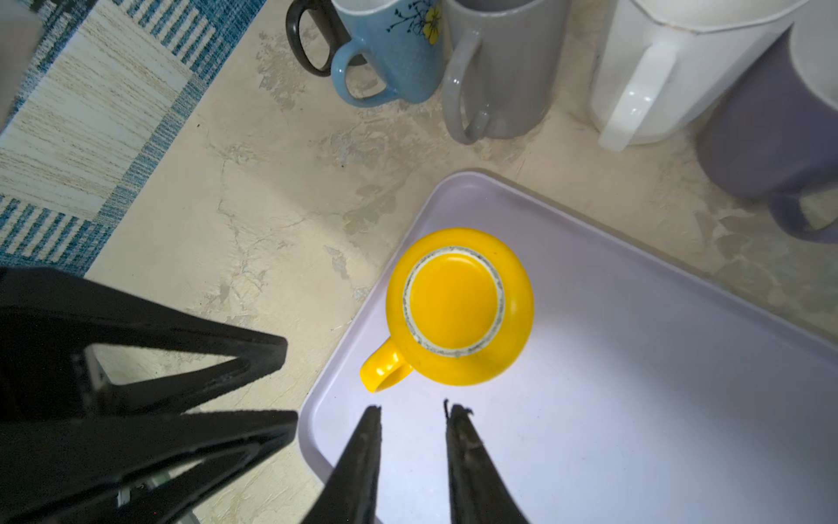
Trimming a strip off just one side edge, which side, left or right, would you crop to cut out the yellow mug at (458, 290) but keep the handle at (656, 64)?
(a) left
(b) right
a
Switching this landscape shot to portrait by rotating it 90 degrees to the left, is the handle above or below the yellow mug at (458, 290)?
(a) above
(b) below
a
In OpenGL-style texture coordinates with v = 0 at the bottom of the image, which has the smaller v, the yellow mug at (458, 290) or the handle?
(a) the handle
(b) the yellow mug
b
